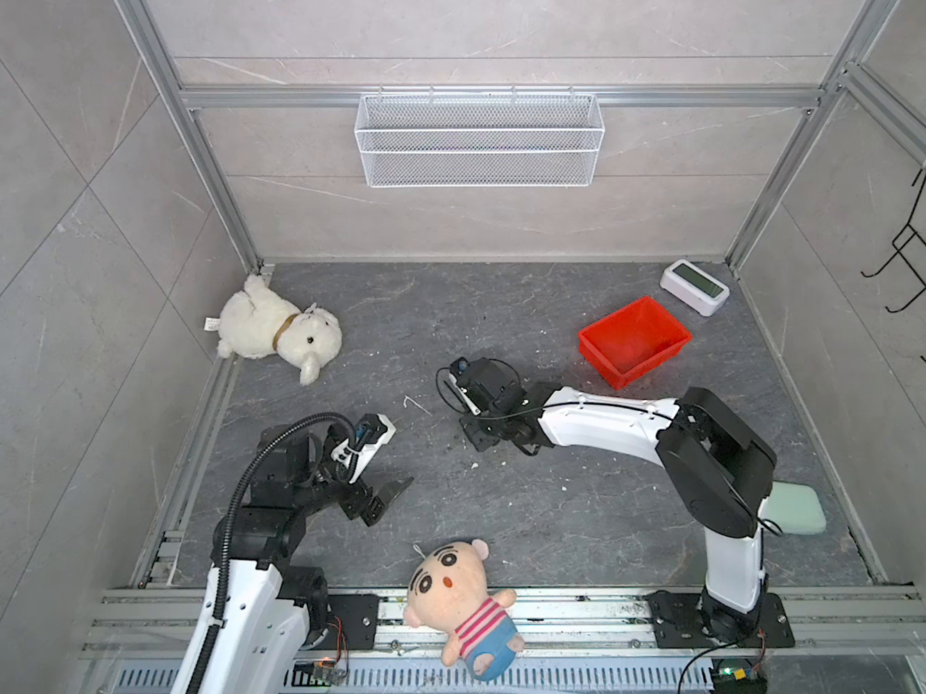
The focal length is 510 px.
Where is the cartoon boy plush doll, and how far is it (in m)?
(448, 590), 0.700 m
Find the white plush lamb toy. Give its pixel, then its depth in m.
(253, 323), 1.001 m
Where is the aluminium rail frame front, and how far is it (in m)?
(573, 640), 0.739 m
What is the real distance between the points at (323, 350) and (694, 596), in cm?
76.2
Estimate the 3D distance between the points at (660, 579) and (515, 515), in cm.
24.2
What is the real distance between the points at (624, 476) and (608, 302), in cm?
40.7
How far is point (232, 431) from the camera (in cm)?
95.2
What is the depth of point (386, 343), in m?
1.086
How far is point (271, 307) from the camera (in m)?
1.018
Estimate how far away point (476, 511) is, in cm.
86.0
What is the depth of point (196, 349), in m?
1.039
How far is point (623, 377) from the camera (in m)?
0.965
